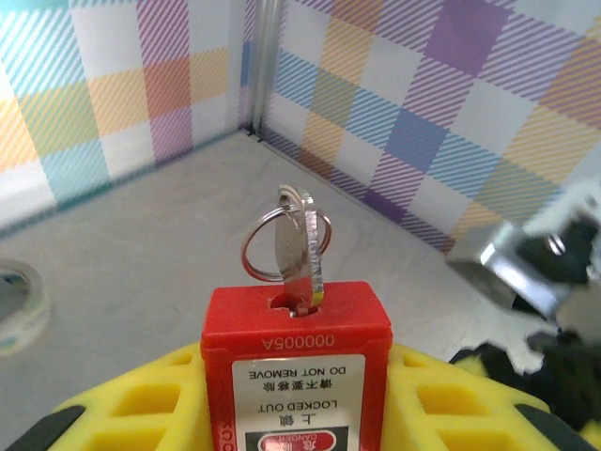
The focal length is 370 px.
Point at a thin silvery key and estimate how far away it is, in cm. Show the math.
Pixel: (297, 234)
Endpoints: (293, 187), (303, 314)
Span in pixels = √((303 − 293)² + (314 − 187)²) = 127 px
Real span ≈ 2.6 cm
Depth = focal length × real span ÷ span in pixels = 370 × 2.6 ÷ 127 = 7.6 cm
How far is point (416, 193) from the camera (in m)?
0.673
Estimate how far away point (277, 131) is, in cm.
81.5
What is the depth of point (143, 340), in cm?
42.5
